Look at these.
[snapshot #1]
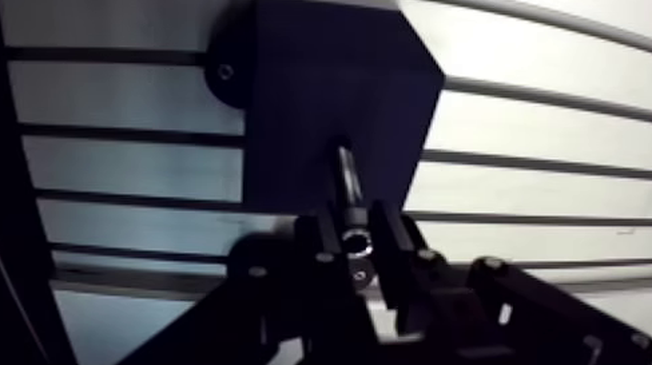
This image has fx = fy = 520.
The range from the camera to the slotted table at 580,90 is 29 centimeters.
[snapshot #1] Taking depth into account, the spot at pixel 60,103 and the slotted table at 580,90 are 31 centimeters apart.
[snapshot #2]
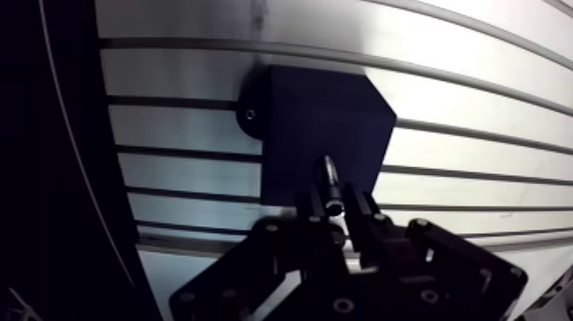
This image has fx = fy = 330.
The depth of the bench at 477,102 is 25 centimeters.
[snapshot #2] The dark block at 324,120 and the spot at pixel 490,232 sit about 34 centimeters from each other.
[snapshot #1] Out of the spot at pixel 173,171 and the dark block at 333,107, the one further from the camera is the spot at pixel 173,171.
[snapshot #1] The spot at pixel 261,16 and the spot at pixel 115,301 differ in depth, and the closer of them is the spot at pixel 261,16.
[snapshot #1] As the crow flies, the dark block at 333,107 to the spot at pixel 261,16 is 5 centimeters.
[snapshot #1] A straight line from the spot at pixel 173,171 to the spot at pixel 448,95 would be 17 centimeters long.
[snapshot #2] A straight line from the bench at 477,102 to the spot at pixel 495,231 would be 22 centimeters long.
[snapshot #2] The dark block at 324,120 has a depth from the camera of 18 centimeters.
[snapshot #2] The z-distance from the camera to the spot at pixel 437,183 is 31 centimeters.
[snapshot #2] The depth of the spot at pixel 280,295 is 41 centimeters.
